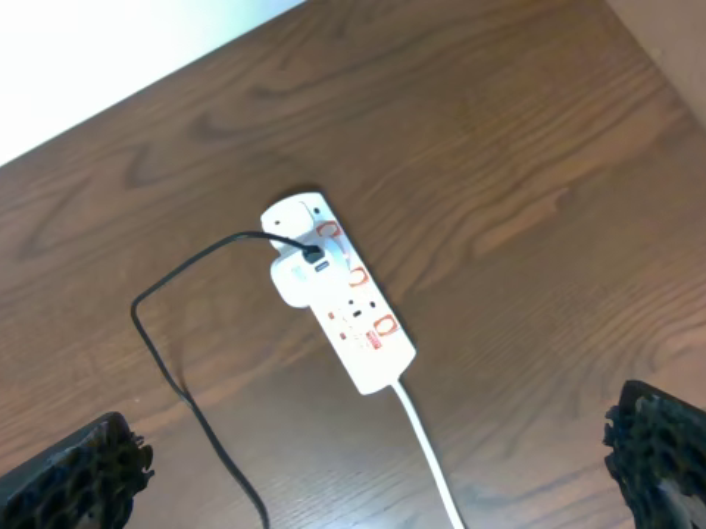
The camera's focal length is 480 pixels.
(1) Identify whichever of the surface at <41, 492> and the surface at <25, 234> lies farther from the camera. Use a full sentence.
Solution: Checking the surface at <41, 492> against the surface at <25, 234>, the farther from the camera turns out to be the surface at <25, 234>.
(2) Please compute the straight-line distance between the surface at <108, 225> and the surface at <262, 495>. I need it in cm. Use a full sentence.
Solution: The direct distance between the surface at <108, 225> and the surface at <262, 495> works out to 32.4 cm.
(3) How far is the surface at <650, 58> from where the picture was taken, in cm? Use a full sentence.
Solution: The surface at <650, 58> lies at roughly 50.3 cm from the camera.
